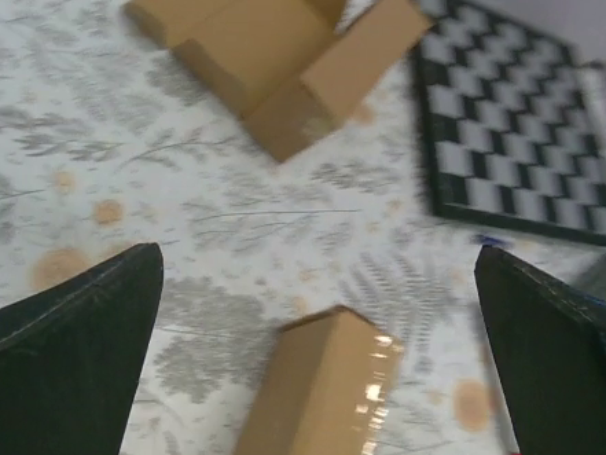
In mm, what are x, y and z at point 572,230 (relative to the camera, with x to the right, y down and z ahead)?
(318, 3, 622)

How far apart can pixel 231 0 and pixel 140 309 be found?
43.5cm

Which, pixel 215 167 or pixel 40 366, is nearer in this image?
pixel 40 366

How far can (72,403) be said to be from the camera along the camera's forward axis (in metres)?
0.101

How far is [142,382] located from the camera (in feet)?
1.227

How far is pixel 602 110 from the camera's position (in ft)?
2.640

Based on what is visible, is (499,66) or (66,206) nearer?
(66,206)

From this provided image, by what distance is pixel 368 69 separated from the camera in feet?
1.436

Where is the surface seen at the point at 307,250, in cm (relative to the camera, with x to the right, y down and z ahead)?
(0.4, 2.0, 46.7)

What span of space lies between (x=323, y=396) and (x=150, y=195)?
20.0cm

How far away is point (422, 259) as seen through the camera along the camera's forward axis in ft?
1.726

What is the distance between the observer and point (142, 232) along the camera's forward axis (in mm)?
404

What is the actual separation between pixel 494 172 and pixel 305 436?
38.5cm

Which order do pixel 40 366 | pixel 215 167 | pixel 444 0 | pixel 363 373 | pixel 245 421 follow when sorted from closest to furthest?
pixel 40 366, pixel 363 373, pixel 245 421, pixel 215 167, pixel 444 0

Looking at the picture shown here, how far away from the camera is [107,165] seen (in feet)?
1.335

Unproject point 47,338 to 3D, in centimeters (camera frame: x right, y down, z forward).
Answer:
(-4.2, 1.8, 9.2)

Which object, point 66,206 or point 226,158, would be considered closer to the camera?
point 66,206

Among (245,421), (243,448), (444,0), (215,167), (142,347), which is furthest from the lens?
(444,0)

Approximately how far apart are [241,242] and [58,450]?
344 mm

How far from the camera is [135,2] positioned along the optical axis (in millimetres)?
442

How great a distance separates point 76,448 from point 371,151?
46.3 centimetres

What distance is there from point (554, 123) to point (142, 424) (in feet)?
1.942

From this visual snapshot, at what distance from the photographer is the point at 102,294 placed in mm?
112
